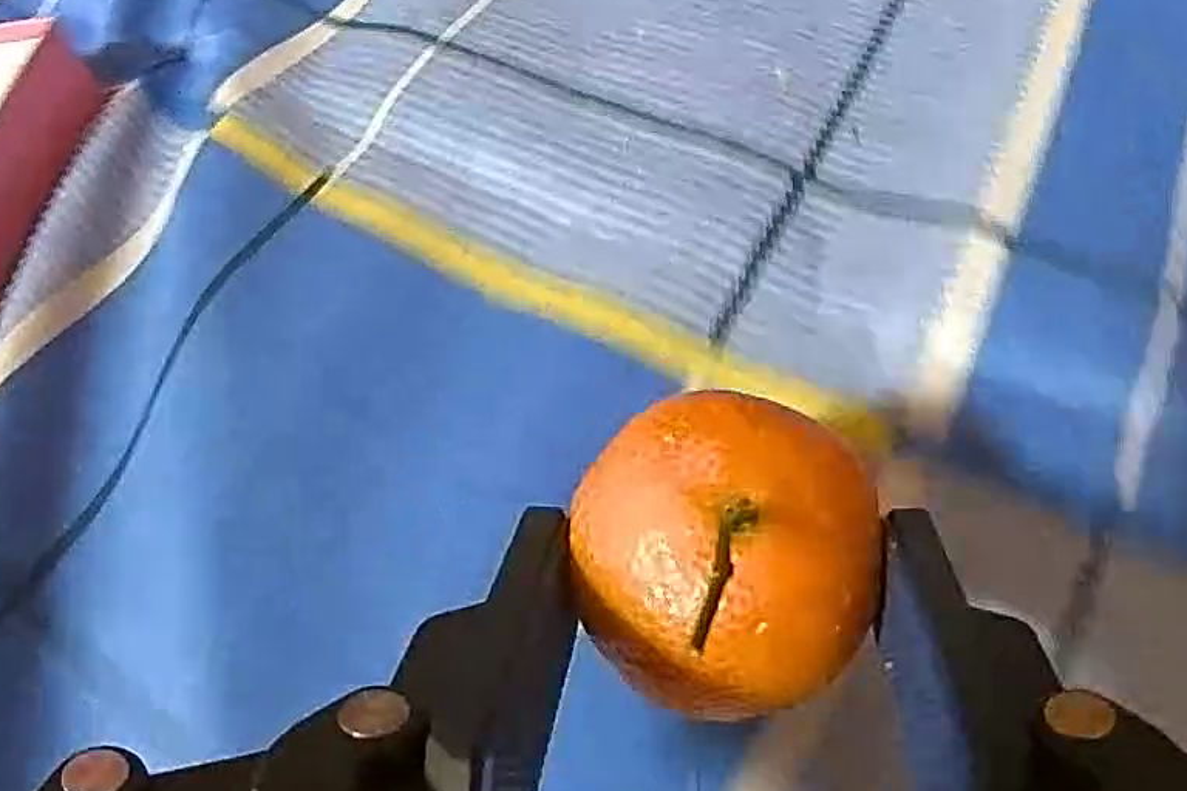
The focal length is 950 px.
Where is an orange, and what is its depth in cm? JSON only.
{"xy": [730, 578], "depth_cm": 9.4}
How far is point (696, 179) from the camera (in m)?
0.19
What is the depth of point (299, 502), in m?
0.15
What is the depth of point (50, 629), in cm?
13.5
